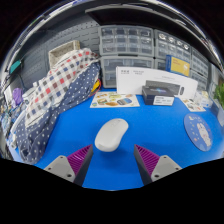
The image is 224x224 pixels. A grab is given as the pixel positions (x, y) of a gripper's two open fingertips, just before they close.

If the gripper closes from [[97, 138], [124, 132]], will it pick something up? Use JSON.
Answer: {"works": false, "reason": "too_narrow"}

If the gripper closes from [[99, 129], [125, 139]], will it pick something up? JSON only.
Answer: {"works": true}

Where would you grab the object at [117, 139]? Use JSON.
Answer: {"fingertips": [[94, 136], [125, 139]]}

